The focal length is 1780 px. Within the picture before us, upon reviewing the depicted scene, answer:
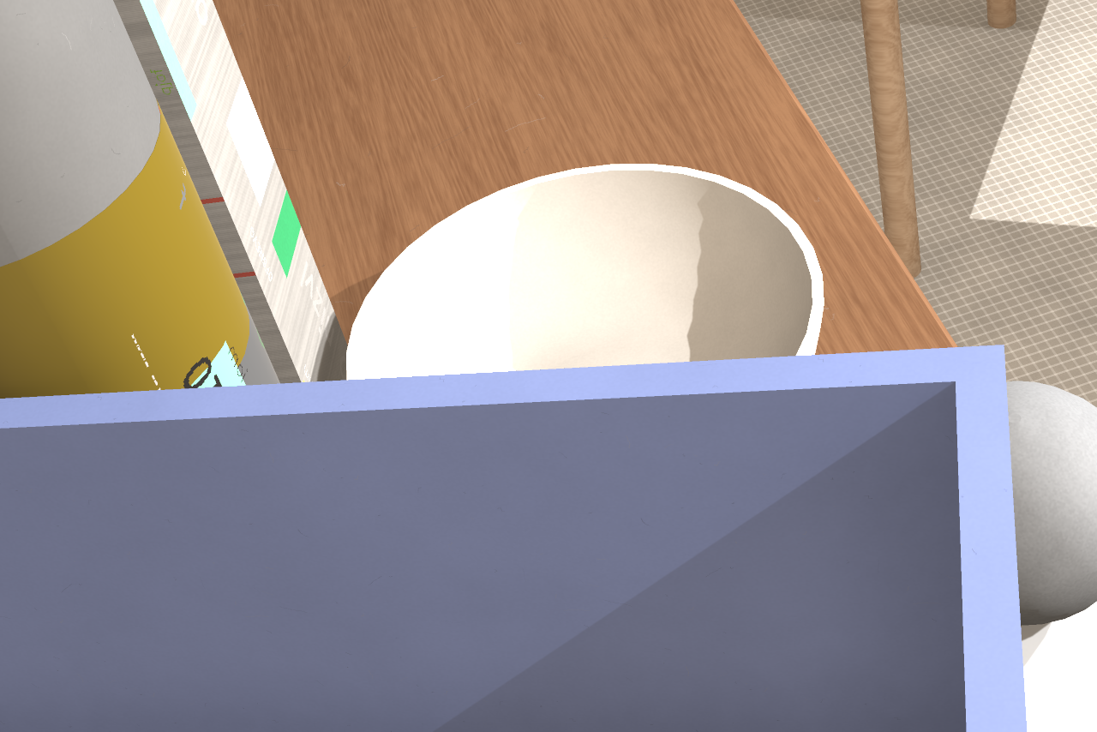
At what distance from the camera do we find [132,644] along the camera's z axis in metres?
0.42

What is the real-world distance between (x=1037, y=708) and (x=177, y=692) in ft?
0.67

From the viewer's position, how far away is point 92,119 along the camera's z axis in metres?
0.36

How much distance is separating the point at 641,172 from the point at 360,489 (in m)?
0.18

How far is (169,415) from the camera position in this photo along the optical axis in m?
0.36

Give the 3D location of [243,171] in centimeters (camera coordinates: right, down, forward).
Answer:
(-7.8, -5.0, 45.7)

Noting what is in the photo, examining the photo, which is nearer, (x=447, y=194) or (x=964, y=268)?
(x=447, y=194)

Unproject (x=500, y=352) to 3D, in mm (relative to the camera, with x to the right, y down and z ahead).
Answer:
(-14, -4, 524)

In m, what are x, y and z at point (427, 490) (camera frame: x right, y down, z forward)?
(-0.025, 0.025, 0.364)

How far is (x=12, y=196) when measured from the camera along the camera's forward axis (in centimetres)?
35.0

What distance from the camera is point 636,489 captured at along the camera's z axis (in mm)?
355

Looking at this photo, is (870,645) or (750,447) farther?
(870,645)

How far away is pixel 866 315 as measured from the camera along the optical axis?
0.52m

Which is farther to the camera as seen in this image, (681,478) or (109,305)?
(109,305)

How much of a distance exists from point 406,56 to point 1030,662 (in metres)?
0.36

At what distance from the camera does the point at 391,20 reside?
0.69 metres

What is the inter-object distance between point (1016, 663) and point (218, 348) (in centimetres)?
20.2

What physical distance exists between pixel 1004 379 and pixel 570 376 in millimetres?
81

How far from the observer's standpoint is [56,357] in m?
0.38

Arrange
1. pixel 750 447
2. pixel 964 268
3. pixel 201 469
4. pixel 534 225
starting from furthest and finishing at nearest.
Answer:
pixel 964 268
pixel 534 225
pixel 201 469
pixel 750 447

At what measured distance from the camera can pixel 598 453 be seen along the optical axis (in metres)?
0.35

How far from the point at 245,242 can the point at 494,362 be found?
9.7 centimetres

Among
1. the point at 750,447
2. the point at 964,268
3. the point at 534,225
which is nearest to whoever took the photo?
the point at 750,447
